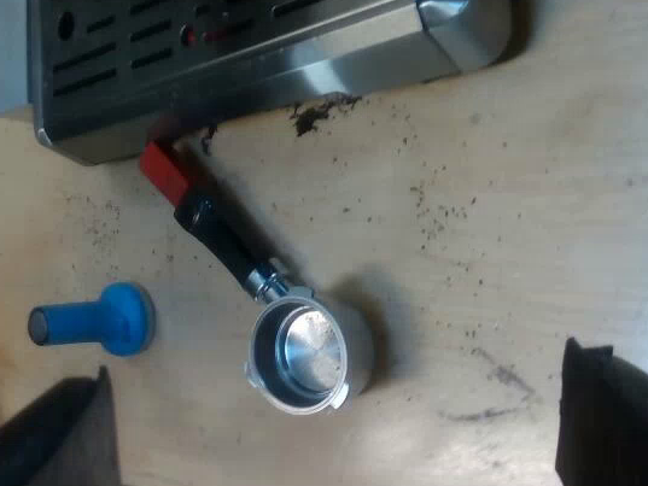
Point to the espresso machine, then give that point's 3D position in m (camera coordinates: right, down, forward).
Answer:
(266, 36), at (-0.028, -0.100, 0.362)

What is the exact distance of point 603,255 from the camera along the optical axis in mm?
311

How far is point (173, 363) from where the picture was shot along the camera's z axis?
1.575ft

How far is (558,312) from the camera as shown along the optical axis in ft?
1.054

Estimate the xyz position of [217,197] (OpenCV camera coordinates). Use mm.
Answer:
(-66, -29, 460)

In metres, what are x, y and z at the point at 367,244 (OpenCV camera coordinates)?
(0.023, 0.001, 0.387)

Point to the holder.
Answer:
(223,239)

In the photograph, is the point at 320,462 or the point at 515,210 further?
the point at 320,462

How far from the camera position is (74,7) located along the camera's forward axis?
46.6 centimetres

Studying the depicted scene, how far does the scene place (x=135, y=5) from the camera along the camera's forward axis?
428 mm

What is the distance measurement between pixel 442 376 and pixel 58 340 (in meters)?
0.246

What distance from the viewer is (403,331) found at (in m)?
0.370

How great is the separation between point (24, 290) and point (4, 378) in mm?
79

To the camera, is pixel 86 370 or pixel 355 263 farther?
pixel 86 370

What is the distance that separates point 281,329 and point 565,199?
0.505 feet

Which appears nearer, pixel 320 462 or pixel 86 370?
pixel 320 462

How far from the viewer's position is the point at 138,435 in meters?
0.500

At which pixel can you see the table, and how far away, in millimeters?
(507,205), 339 millimeters

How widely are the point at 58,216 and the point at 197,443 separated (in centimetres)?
22.0

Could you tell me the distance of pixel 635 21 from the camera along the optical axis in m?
0.309
